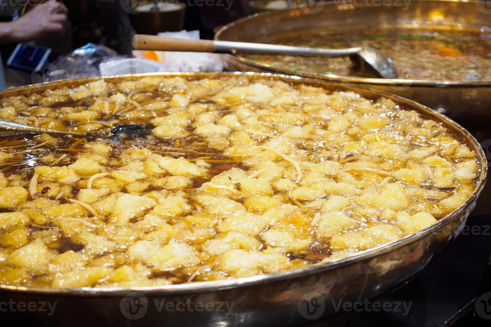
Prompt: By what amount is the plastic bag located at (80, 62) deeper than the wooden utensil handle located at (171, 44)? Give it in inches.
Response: 11.6 inches

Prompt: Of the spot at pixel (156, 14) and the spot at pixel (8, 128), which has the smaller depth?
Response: the spot at pixel (8, 128)

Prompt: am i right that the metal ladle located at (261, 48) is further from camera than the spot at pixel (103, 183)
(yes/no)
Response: yes

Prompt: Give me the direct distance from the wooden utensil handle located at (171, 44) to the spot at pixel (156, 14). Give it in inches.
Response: 9.3 inches

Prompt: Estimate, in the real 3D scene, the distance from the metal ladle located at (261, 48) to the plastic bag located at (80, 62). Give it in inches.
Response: 16.1 inches

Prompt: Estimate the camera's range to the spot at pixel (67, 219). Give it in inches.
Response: 27.9 inches

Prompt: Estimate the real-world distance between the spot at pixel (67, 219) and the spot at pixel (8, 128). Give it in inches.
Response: 8.3 inches

